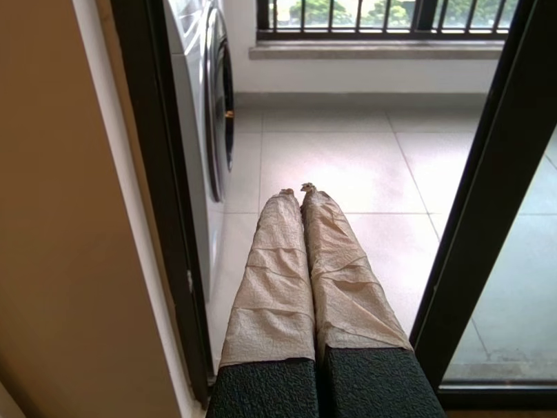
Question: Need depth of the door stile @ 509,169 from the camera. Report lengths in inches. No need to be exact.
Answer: Close to 24 in.

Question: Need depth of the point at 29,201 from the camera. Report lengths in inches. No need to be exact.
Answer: Close to 20 in.

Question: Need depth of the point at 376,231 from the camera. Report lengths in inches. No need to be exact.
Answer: Close to 61 in.

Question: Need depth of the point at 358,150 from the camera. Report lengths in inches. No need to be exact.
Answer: Close to 76 in.

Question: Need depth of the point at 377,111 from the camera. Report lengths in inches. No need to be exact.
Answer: Close to 86 in.

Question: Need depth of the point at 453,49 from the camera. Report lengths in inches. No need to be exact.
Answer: Close to 84 in.

